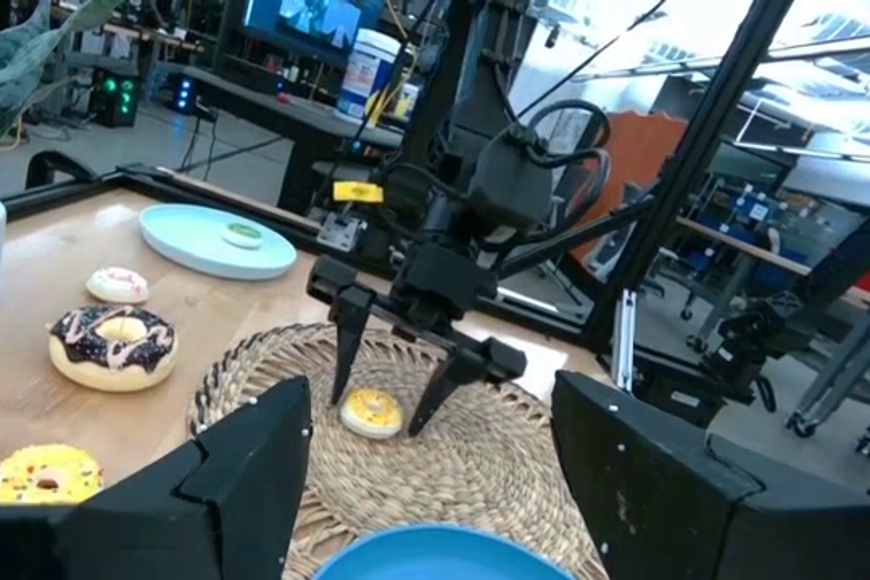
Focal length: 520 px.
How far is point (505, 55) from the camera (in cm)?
46.3
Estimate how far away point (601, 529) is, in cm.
8.6
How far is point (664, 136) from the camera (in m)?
3.400
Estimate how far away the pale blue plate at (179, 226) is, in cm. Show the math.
True span ≈ 17.5 cm
Edges: (141, 224), (293, 262)
Apparent span = sqrt((293 - 141)^2 + (262 - 224)^2) = 157 px
Distance = focal length * true span / apparent span = 520 * 17.5 / 157 = 58.0 cm
